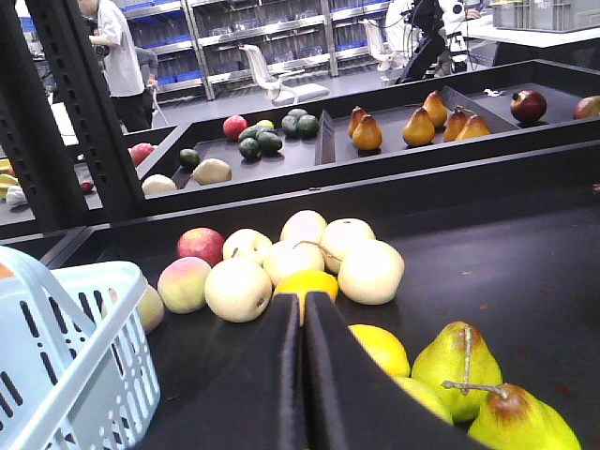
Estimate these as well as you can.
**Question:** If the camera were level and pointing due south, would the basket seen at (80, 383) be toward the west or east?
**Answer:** east

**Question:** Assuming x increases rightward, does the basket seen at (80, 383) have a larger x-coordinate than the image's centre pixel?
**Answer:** no

